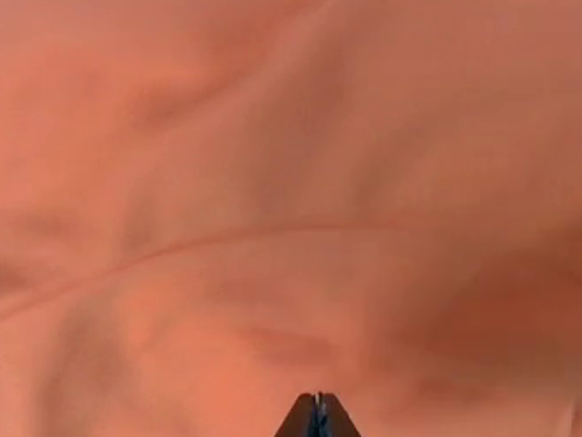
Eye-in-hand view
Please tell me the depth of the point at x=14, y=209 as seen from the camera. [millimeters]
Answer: 178 mm
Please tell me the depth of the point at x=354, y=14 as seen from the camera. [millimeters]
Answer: 130 mm
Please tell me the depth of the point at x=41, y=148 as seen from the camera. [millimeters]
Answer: 165 mm
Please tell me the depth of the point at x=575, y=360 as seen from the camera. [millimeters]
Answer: 163 mm
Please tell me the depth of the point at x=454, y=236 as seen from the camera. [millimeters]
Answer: 152 mm
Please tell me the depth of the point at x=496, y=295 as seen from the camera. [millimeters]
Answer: 159 mm
